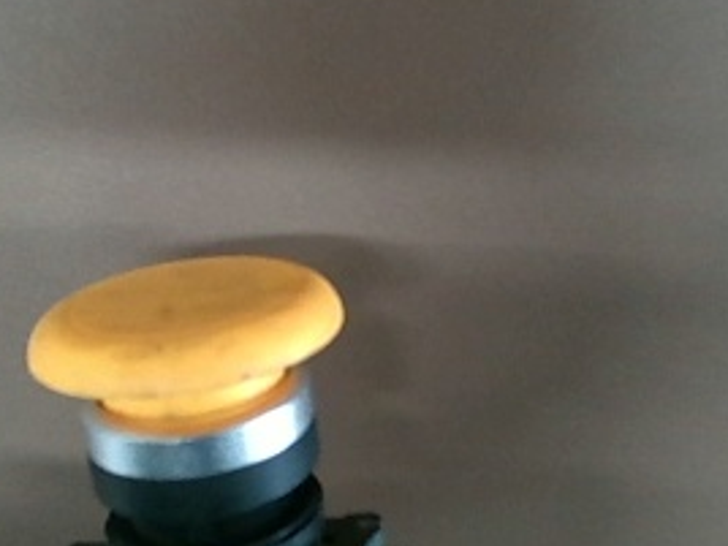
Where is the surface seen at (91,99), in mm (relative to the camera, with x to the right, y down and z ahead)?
(-40, -26, 153)

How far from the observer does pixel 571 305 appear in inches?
6.38

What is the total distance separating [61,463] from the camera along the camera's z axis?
0.571ft

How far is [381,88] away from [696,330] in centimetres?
6.1

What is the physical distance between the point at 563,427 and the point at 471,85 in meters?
0.06

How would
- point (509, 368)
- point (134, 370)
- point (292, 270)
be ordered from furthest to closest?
point (509, 368)
point (292, 270)
point (134, 370)

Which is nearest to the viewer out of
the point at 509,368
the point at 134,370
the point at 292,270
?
the point at 134,370

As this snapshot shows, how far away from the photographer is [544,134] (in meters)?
0.15

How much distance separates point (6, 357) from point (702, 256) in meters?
0.11

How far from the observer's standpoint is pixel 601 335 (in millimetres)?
164

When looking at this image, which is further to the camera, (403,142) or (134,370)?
(403,142)

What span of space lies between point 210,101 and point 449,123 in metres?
0.04

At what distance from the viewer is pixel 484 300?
16.2cm

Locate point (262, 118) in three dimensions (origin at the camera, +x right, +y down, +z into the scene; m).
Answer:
(-0.015, -0.023, 0.153)

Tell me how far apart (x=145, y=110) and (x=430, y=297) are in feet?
0.17

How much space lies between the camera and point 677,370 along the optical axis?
165mm

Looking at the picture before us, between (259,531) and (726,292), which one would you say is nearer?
(259,531)

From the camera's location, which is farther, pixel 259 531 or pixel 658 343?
pixel 658 343

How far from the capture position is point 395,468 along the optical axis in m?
0.17

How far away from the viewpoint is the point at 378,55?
0.491 ft

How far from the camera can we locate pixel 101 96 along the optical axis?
15.3cm

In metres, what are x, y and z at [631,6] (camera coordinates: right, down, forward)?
(0.037, -0.037, 0.146)

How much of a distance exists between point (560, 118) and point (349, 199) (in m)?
0.03
